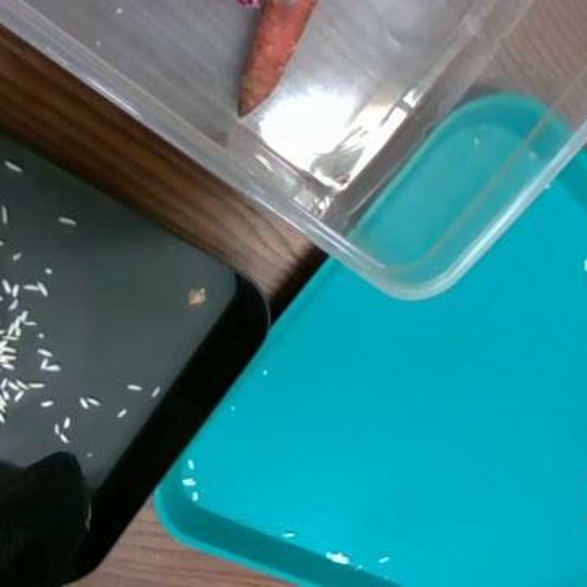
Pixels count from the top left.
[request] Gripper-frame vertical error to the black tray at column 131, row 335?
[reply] 57 mm down
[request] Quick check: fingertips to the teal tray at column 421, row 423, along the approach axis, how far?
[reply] 191 mm
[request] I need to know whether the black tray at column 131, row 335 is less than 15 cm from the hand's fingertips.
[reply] No
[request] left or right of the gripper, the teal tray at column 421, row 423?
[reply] Right
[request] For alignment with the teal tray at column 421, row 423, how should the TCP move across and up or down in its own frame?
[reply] 51 mm right, then 145 mm down
